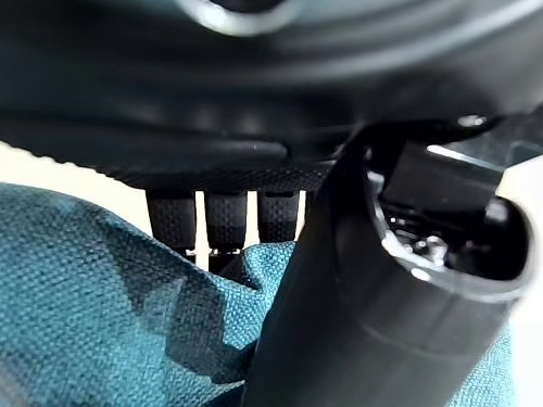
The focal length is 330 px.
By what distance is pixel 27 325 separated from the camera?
85 millimetres

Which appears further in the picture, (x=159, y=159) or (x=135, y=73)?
(x=159, y=159)

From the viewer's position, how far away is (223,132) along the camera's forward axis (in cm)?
6.5

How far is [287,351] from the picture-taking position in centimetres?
7.4

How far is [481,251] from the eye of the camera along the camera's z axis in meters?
0.066

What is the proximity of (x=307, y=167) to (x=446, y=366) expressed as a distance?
2.10 inches

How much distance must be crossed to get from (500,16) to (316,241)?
48 mm

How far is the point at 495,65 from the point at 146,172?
7.6cm

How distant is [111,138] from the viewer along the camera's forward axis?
6.5 cm

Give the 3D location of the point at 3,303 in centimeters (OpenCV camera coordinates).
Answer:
(-7.2, 2.7, 8.6)

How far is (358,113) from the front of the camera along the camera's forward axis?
0.064 metres

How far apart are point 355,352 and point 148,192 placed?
7.8 centimetres

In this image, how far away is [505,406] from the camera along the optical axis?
0.114 m

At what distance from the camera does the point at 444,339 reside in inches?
2.33

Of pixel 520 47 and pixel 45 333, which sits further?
pixel 45 333

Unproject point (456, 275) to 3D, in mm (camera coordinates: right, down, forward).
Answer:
(32, 12, 57)

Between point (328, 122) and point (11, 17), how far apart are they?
52mm

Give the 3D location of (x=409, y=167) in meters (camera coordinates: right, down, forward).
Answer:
(0.027, -0.007, 0.066)

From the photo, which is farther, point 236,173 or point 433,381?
point 236,173

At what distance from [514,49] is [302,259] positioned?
2.10 inches

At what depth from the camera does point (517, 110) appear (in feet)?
0.216
